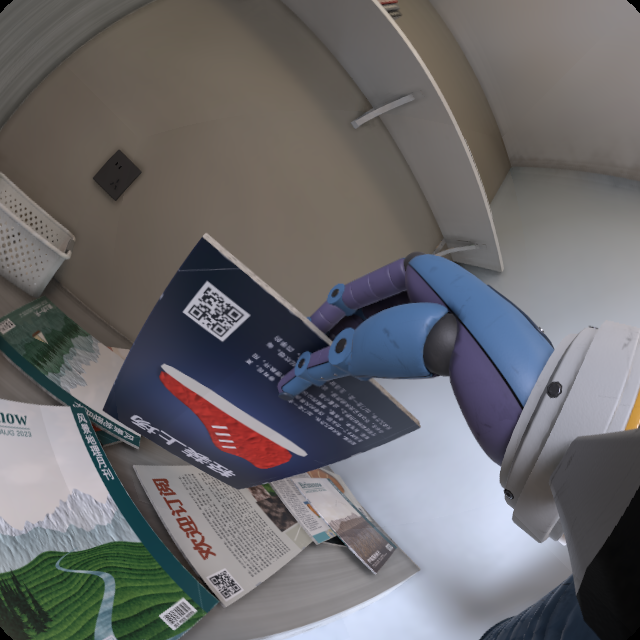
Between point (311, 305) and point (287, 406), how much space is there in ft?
1.860

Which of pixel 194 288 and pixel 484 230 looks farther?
pixel 484 230

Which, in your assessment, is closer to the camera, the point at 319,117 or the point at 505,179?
the point at 319,117

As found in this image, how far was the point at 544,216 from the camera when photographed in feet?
2.717

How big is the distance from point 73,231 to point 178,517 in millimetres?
591

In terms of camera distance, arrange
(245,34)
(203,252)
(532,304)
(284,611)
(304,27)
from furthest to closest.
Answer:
(532,304) > (304,27) > (245,34) > (284,611) > (203,252)

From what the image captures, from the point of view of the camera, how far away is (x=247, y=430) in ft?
0.740

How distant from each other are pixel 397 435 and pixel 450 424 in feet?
1.961

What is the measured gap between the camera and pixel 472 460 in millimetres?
573

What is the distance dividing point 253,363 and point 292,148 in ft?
2.024

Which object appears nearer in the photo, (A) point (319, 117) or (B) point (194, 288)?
(B) point (194, 288)

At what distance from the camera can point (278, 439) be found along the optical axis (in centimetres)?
23.0

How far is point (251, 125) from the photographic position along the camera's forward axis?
511 mm

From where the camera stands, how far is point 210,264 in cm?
13.3

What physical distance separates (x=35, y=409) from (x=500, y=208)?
162.5 centimetres

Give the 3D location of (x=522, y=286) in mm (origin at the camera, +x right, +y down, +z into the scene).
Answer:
(725, -120, 761)

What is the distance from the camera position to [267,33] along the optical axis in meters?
0.411

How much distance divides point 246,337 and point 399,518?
0.742 metres

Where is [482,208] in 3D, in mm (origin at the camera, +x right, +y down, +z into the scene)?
(514, -352, 686)

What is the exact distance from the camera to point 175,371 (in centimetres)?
18.4

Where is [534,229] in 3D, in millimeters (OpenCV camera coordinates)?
(915, -386, 837)

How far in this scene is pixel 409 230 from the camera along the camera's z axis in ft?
2.815

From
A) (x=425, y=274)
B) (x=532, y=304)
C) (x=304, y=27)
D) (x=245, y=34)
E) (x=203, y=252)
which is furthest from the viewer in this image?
(x=532, y=304)
